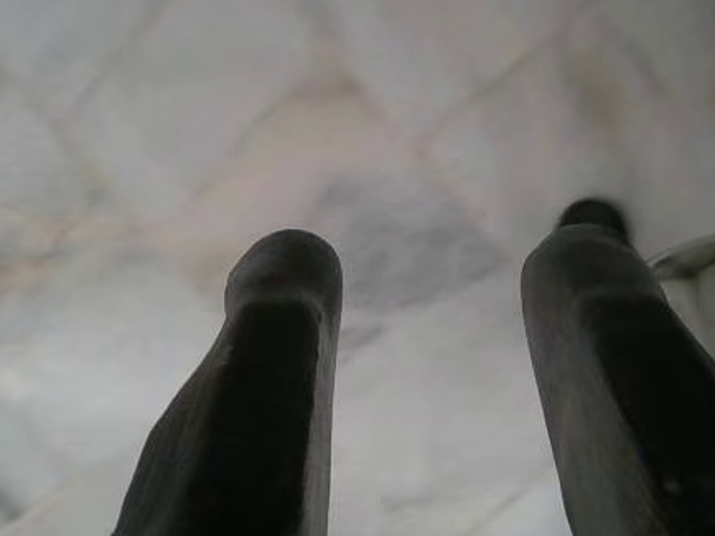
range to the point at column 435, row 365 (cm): 63.0
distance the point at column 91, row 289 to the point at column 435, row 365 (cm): 34.2
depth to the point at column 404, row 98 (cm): 59.8
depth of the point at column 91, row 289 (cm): 66.6
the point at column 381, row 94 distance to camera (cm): 60.0
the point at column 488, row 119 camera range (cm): 59.1
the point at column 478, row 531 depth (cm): 64.9
